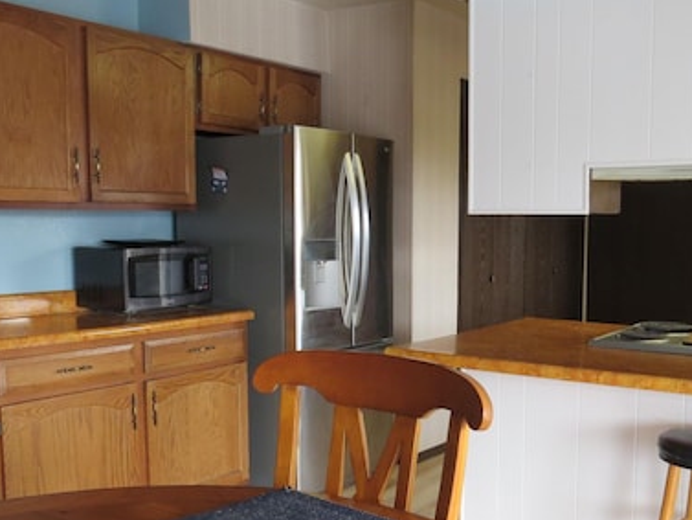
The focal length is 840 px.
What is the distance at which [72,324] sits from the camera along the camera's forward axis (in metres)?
3.31

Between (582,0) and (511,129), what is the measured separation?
47 centimetres

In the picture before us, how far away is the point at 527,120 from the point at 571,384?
3.04 ft

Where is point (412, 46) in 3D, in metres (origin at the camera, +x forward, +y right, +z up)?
(4.30, 0.34, 1.07)

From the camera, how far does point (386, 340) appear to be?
13.7ft

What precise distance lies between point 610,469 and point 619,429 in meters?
0.13

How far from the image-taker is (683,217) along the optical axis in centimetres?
527

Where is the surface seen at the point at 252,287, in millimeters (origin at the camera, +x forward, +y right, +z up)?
(3826, -413, -126)

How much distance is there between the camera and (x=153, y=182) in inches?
145

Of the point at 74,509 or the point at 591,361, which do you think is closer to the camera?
the point at 74,509

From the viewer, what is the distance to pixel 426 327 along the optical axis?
174 inches

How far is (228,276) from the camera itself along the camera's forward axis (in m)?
3.92

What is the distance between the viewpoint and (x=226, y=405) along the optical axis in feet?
12.1

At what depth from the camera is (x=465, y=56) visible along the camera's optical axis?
4.66 m

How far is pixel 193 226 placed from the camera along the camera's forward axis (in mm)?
4064

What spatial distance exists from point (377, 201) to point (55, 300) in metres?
1.48

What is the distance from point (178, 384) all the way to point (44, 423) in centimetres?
59

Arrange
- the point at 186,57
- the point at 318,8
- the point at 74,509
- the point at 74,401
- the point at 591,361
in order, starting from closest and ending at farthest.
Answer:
the point at 74,509 < the point at 591,361 < the point at 74,401 < the point at 186,57 < the point at 318,8

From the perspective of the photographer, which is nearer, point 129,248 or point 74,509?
point 74,509

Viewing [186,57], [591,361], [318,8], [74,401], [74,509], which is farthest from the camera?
[318,8]

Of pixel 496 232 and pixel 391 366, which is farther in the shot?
pixel 496 232

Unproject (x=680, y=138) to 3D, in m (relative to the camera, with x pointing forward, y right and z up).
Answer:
(2.56, 1.04, 0.38)

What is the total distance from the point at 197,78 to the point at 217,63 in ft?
0.45
